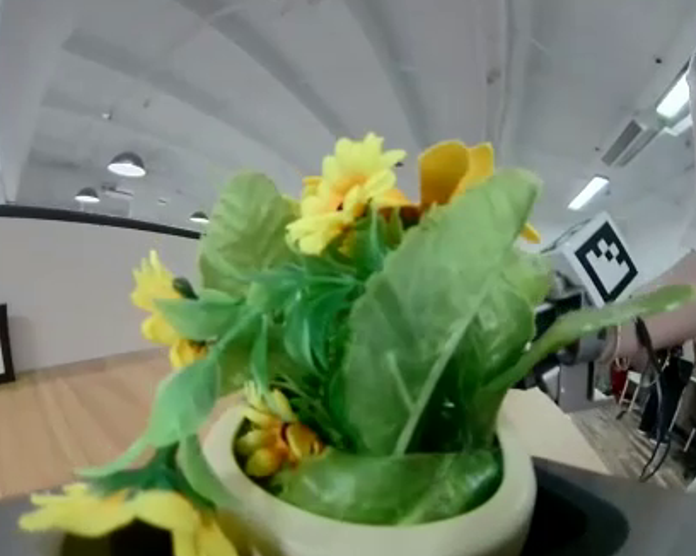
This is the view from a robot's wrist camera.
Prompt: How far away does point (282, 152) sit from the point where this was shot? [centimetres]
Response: 507.4 cm

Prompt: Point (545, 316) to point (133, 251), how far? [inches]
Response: 23.9 in

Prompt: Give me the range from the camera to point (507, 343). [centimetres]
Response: 7.7 cm

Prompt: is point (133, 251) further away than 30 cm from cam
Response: yes

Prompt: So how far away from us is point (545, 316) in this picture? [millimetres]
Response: 164 mm

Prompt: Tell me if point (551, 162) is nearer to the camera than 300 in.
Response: yes

